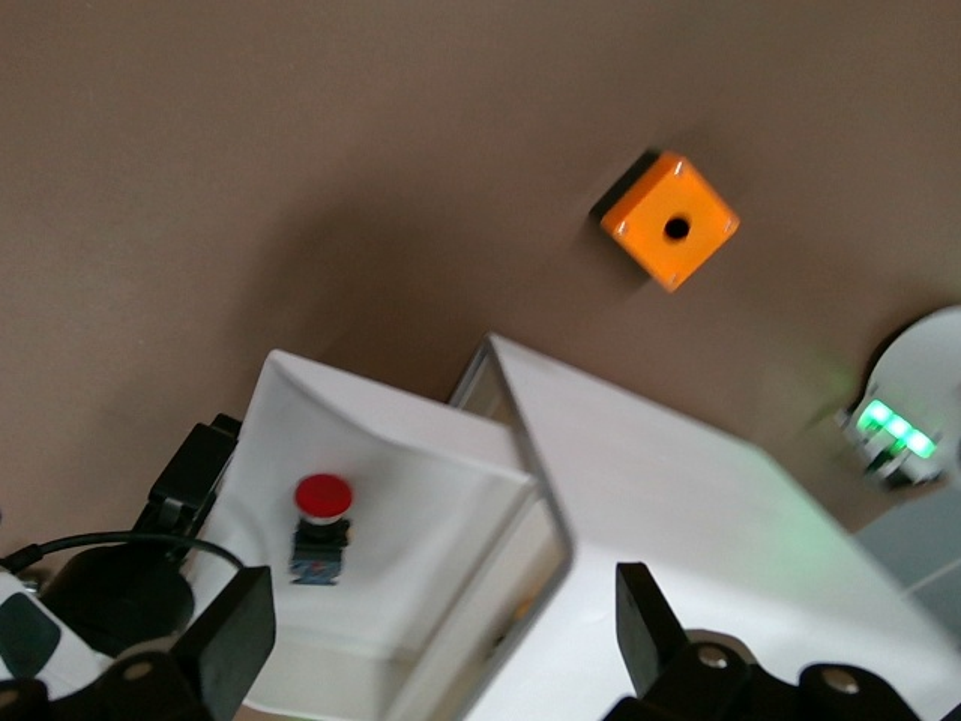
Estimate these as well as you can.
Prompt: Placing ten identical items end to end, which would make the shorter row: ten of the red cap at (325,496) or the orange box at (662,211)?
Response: The red cap.

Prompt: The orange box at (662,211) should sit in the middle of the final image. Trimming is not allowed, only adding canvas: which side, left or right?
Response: Right.

